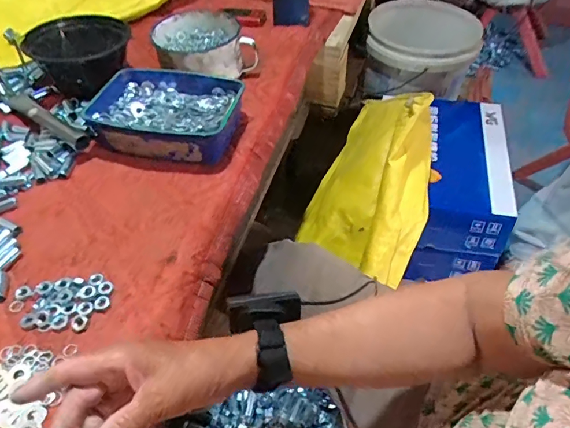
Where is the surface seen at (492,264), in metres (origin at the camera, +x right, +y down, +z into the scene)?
(0.446, 0.109, 0.973)

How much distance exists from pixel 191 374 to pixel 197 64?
49.9cm

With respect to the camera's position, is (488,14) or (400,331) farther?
(488,14)

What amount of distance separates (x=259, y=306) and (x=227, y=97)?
0.36 meters

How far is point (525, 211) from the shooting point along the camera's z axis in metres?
1.02

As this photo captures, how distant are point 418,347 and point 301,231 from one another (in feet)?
2.11

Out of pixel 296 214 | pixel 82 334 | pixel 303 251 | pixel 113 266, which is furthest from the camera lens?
pixel 296 214

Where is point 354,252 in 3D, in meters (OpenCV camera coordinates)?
(0.143, 0.080, 0.936)

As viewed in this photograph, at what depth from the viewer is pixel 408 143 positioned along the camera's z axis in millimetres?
810

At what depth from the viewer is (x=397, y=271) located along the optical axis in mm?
861

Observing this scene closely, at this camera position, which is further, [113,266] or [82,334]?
[113,266]

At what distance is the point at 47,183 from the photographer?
612 millimetres

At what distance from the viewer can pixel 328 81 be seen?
928 millimetres

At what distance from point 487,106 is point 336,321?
90.6 centimetres

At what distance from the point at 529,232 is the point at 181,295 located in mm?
833

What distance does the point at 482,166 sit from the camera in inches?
39.80

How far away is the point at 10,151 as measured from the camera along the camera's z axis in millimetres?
645

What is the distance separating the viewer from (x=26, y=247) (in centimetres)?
54.0

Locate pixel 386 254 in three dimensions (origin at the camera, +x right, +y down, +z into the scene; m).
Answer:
(0.190, 0.076, 0.846)

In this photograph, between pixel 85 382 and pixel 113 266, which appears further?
pixel 113 266

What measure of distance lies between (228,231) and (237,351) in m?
0.22

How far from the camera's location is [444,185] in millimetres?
932

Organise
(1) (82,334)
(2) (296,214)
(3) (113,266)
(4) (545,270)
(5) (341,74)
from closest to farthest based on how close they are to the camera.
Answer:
1. (4) (545,270)
2. (1) (82,334)
3. (3) (113,266)
4. (5) (341,74)
5. (2) (296,214)
